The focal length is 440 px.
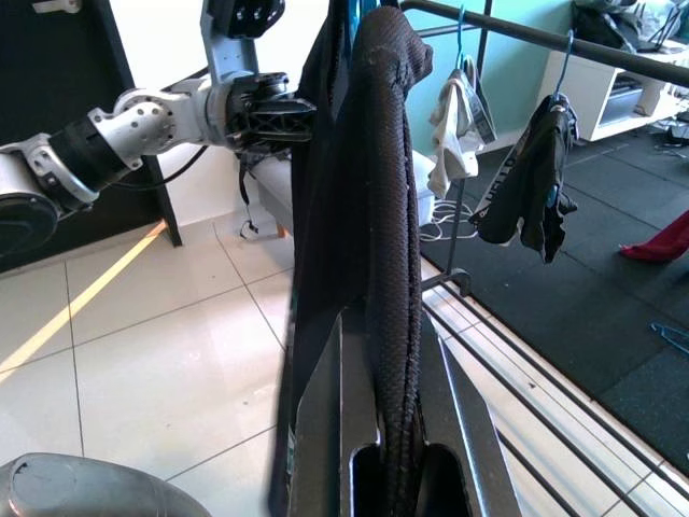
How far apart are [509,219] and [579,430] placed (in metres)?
0.55

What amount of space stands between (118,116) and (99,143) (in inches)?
1.11

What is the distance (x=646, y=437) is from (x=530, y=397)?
260mm

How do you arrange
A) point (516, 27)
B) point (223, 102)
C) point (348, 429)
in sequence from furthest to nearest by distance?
point (516, 27)
point (223, 102)
point (348, 429)

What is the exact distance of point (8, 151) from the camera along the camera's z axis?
342 millimetres

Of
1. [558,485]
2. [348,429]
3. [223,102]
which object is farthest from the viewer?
[558,485]

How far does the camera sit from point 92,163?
1.175 feet

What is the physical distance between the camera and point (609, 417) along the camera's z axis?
3.406 feet

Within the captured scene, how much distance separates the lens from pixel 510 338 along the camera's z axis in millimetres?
1202

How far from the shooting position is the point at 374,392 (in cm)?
6.8

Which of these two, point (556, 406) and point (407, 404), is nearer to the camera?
point (407, 404)

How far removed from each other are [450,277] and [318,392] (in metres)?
1.32

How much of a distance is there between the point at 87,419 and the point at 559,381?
47.35 inches

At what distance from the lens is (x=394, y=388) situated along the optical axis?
6.8 centimetres

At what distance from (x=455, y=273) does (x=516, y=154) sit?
2.095 feet

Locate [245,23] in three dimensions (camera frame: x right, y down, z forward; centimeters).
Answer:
(-7.6, -17.7, 33.3)

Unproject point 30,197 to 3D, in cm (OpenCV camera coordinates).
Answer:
(-24.5, -4.3, 33.7)

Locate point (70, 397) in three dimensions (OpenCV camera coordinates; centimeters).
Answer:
(-73.9, 39.2, 116.7)

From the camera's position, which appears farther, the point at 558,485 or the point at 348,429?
the point at 558,485

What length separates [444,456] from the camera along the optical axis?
0.202ft

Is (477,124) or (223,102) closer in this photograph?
(223,102)

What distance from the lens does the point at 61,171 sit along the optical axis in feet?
1.15

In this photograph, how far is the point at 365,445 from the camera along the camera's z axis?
0.06m
